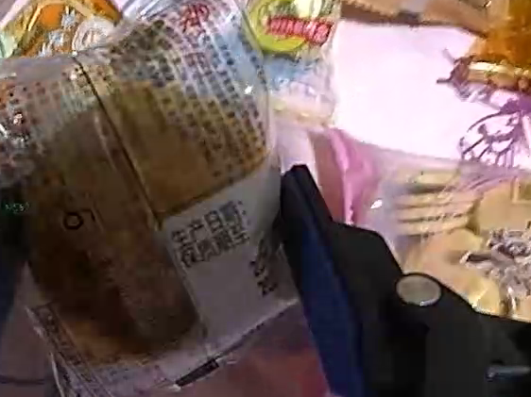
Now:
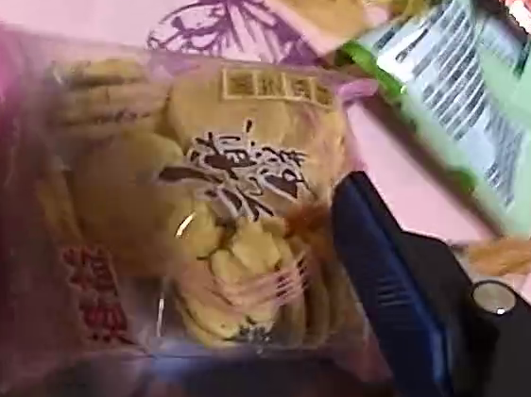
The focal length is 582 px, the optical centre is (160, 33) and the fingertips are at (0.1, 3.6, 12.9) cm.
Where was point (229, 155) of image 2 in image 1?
[513, 246]
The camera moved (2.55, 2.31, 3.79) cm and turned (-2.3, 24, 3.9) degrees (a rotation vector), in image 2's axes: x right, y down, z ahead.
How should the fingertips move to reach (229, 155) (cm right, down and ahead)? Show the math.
Same point in image 1: (513, 246)
Lens distortion: too large to triangulate
Depth ≈ 11.5 cm
Right of the camera = (x - centre x) * depth / focal length = (229 - 160) * 11.5 / 582 = 1.4 cm
Down from the camera = (y - centre y) * depth / focal length = (155 - 33) * 11.5 / 582 = 2.4 cm
Offset = (right, down, depth) - fingertips = (1.4, 2.4, 11.5) - (0.1, 3.6, 12.9) = (1.3, -1.2, -1.4) cm
Is that point where the fingertips would close? maybe
